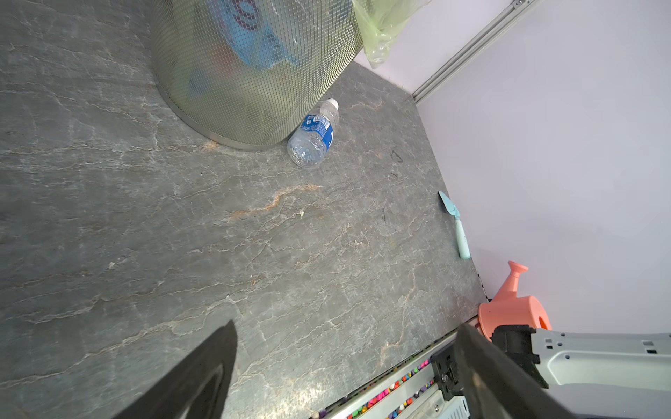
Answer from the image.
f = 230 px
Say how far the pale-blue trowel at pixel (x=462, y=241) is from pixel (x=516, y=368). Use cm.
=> 65.1 cm
